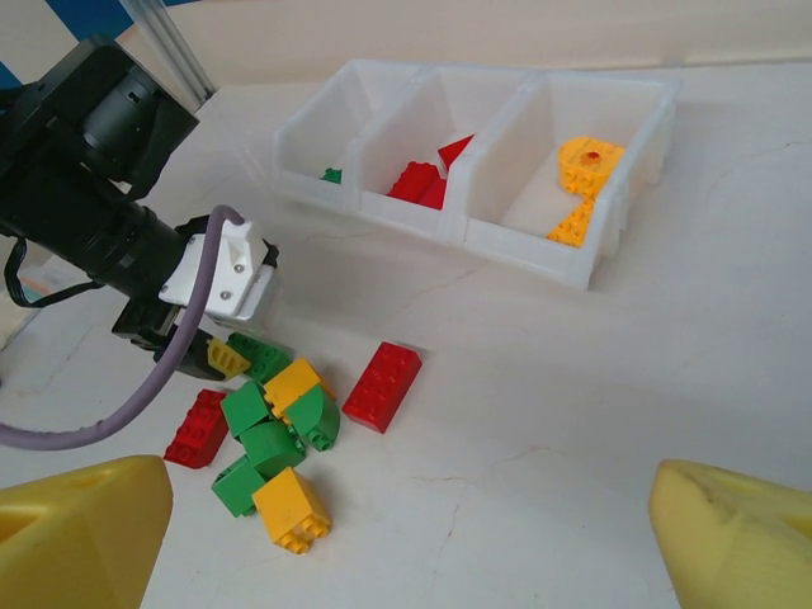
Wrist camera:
Suppose the yellow brick located at (294, 514) was the goal and the gripper had been traveling to the left as the camera sees it. Has it stopped short or overshot? -> Stopped short
In pixel coordinates where y counts downward from the top row, which of the yellow brick located at (294, 514) or the red rectangular plastic brick located at (373, 402) has the smaller y value? -> The red rectangular plastic brick
